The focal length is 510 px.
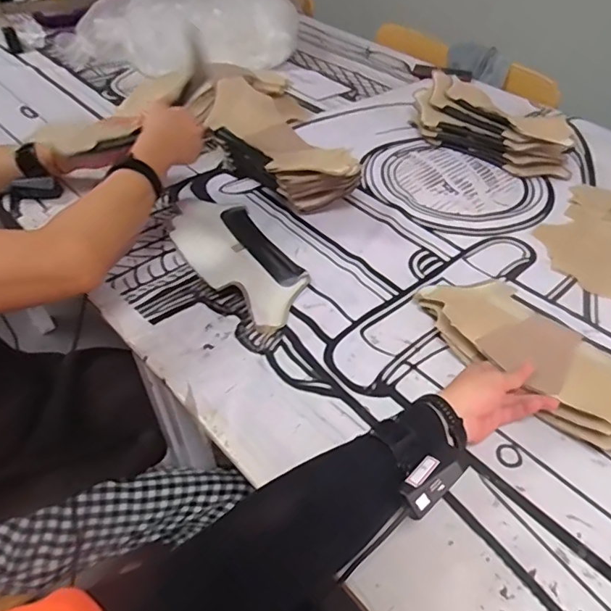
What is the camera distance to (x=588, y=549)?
0.48m

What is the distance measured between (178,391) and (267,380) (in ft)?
0.34

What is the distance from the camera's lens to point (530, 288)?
756mm

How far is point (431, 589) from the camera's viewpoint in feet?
1.53

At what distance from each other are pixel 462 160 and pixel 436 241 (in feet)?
0.98

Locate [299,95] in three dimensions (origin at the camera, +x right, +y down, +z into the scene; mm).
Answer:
(-8, -522, 1281)

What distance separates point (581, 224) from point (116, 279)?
76.4cm

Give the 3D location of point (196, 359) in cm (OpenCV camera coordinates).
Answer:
(-13.4, 6.9, 68.4)

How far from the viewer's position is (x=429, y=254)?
0.82 meters

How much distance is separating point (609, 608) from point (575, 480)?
125mm

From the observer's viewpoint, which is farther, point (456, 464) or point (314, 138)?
point (314, 138)

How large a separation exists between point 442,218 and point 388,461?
0.56 m

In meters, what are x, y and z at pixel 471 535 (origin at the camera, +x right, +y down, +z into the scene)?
(0.166, 0.229, 0.494)

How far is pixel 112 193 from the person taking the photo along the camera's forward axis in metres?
0.67

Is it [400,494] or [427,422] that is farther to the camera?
[427,422]

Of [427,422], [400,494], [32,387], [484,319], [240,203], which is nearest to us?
[400,494]

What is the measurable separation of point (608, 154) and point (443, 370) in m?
0.77

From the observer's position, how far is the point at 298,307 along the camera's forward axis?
742 millimetres

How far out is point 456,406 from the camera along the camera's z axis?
515 millimetres

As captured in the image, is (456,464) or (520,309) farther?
(520,309)

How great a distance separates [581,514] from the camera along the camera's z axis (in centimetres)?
50.3

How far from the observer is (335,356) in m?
0.67

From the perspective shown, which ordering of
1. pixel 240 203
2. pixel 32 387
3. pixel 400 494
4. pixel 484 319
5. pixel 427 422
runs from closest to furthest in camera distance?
pixel 400 494, pixel 427 422, pixel 484 319, pixel 32 387, pixel 240 203
